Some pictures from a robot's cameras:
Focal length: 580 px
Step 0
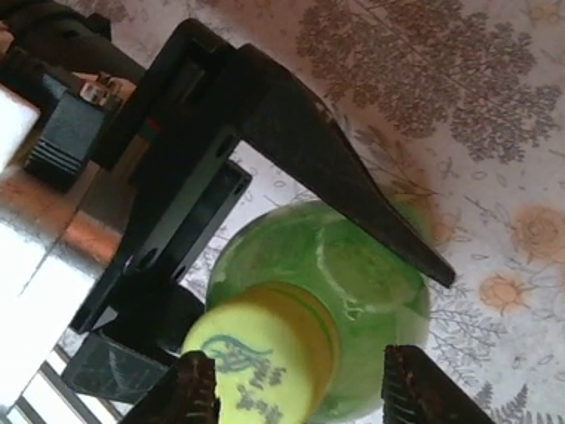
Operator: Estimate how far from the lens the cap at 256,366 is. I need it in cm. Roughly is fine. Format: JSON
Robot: {"value_cm": 12}
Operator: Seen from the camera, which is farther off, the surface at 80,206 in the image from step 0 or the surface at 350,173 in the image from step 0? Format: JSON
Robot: {"value": "surface at 350,173 in the image from step 0"}
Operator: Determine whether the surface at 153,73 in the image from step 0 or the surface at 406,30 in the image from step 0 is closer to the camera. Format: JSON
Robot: {"value": "surface at 153,73 in the image from step 0"}
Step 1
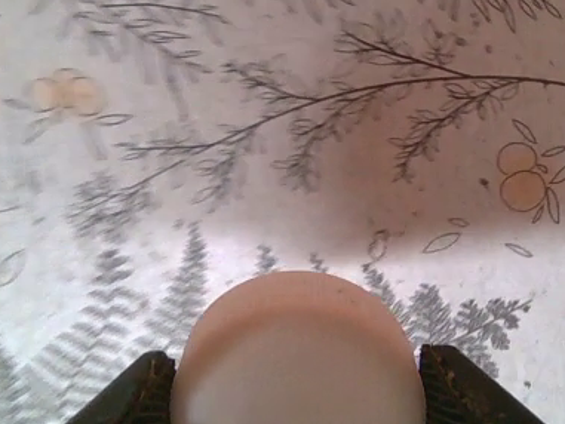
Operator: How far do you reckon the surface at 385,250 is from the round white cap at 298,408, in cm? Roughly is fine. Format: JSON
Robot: {"value_cm": 6}
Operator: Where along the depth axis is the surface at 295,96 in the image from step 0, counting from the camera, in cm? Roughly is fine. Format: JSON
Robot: {"value_cm": 15}
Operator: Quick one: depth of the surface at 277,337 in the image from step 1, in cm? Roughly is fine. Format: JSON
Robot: {"value_cm": 8}
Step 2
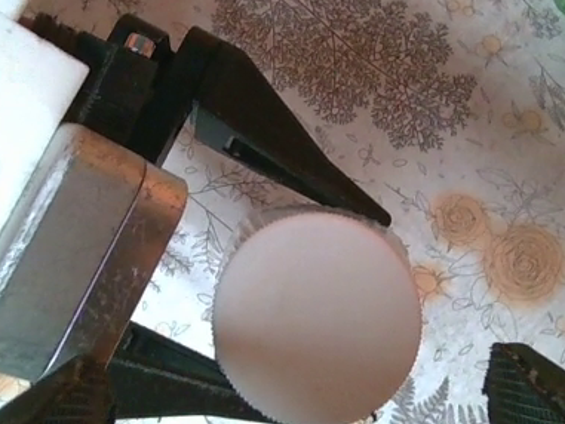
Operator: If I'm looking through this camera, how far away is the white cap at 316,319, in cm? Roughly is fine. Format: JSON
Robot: {"value_cm": 10}
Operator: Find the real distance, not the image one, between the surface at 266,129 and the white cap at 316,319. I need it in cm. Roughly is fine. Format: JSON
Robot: {"value_cm": 8}
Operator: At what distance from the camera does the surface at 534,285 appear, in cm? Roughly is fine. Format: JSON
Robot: {"value_cm": 31}
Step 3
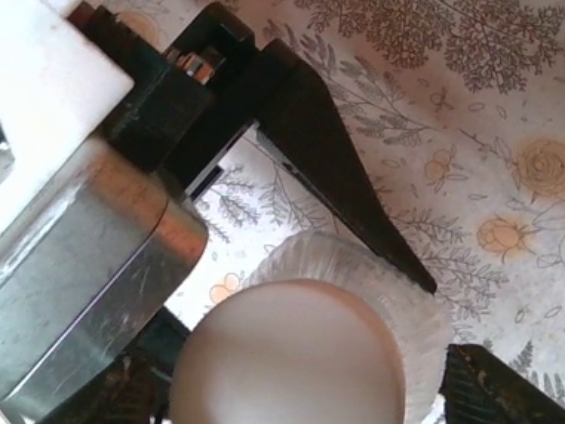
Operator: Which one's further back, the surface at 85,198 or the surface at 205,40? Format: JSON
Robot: {"value": "surface at 205,40"}
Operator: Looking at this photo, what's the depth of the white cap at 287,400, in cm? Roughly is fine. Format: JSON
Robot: {"value_cm": 9}
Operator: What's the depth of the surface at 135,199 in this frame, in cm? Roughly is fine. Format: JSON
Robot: {"value_cm": 8}
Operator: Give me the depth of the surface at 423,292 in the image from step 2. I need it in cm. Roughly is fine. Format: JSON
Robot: {"value_cm": 31}
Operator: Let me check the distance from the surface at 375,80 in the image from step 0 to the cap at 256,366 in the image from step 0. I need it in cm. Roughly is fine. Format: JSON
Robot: {"value_cm": 25}
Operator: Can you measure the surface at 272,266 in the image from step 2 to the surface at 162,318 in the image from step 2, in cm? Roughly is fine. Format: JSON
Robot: {"value_cm": 22}
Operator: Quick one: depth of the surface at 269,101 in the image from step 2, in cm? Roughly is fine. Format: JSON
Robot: {"value_cm": 16}
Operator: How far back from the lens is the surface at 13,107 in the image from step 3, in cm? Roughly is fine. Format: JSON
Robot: {"value_cm": 8}
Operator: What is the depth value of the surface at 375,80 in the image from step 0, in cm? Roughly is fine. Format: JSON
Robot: {"value_cm": 33}
